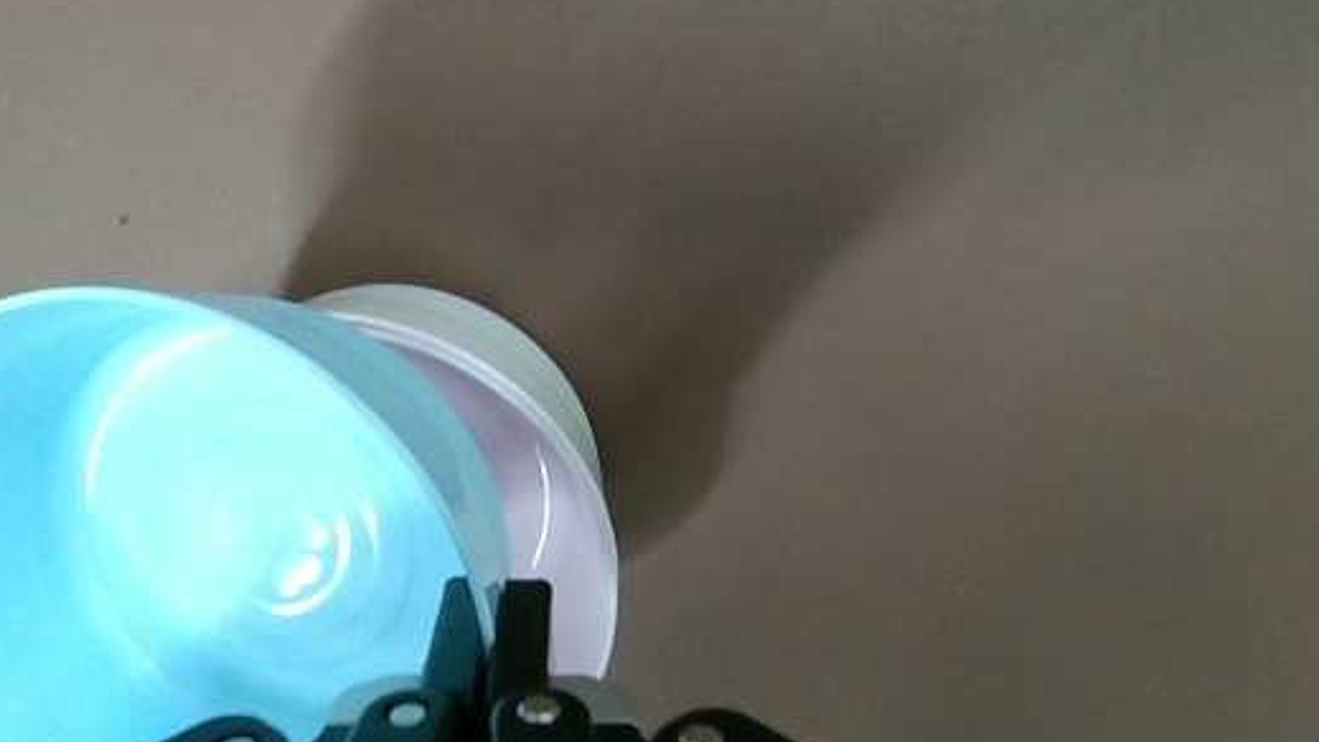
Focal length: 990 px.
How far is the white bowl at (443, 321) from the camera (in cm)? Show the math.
Physical size ≈ 9.0 cm
Edge pixels: (402, 285), (616, 604)
Apparent size = √((616 − 402)² + (604 − 285)²) = 384 px
Distance from the camera = focal length × physical size ÷ apparent size = 990 × 9.0 ÷ 384 = 23.2 cm
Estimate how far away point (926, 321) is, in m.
0.223
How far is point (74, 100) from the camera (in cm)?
24.2
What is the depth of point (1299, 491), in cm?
22.0
